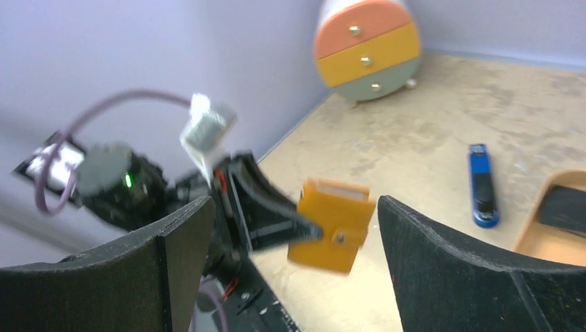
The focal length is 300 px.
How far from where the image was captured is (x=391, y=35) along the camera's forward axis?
0.632 meters

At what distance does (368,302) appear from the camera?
48.5 cm

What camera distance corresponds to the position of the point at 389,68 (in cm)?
68.6

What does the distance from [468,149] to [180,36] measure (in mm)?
657

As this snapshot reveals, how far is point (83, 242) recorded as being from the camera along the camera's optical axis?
2.382 ft

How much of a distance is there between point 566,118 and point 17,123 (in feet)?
3.356

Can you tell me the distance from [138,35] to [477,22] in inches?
29.69

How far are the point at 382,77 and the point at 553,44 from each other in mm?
334

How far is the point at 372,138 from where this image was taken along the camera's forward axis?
2.311 ft

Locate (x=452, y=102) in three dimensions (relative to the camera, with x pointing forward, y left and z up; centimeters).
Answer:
(65.5, -33.8, 15.0)

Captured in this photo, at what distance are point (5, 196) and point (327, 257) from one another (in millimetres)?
696

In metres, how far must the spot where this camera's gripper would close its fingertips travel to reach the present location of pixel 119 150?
0.210

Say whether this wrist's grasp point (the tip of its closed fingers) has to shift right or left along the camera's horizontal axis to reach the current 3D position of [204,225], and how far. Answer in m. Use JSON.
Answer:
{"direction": "left", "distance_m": 0.040}

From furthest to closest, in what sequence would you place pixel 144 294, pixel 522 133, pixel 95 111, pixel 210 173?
1. pixel 95 111
2. pixel 522 133
3. pixel 210 173
4. pixel 144 294

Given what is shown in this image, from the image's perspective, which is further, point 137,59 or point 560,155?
point 137,59

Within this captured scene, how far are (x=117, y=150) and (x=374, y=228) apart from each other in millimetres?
439

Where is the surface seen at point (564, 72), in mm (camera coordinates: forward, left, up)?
(572, -512, 189)

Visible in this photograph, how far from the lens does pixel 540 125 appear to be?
20.82 inches

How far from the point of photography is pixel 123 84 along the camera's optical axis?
2.151 ft

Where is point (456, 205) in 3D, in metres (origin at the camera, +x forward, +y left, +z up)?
(0.514, -0.272, -0.058)

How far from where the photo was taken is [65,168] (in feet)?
1.367

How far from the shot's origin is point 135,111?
0.688m

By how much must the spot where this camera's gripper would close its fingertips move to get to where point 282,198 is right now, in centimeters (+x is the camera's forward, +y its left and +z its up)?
(18.8, 1.6, -1.5)

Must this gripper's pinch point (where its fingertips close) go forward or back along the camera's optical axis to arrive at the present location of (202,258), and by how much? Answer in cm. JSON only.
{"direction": "back", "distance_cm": 1.9}

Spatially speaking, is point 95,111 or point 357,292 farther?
point 95,111

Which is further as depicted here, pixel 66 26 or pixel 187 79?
pixel 187 79

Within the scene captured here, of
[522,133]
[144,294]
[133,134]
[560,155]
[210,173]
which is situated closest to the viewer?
[144,294]
